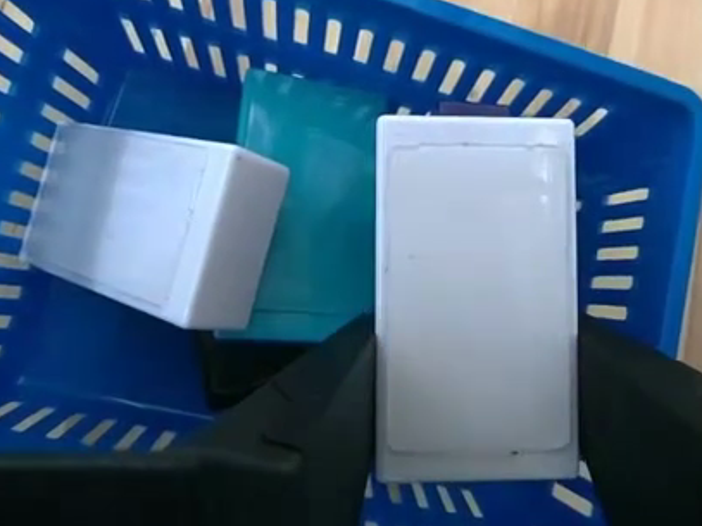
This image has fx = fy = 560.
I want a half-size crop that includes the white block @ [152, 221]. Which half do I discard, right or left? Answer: right
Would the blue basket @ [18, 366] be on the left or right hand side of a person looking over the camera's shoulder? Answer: left
